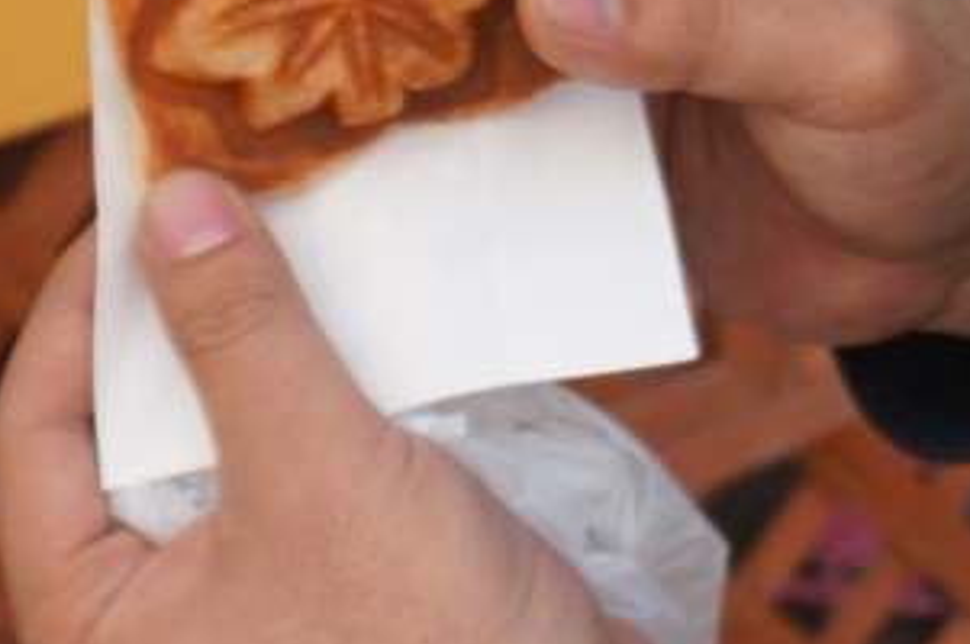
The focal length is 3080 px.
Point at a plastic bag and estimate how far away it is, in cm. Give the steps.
Position in the image: (562, 507)
Opposite edges: (124, 487), (723, 558)
Span in the image = √((723 - 124)² + (558 - 487)²) = 603 px
Actual span ≈ 9.8 cm
Distance = focal length · actual span / span in the image = 3080 · 9.8 / 603 = 50.1 cm
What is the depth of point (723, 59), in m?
0.477
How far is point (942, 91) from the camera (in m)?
0.504
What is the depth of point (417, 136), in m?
0.488
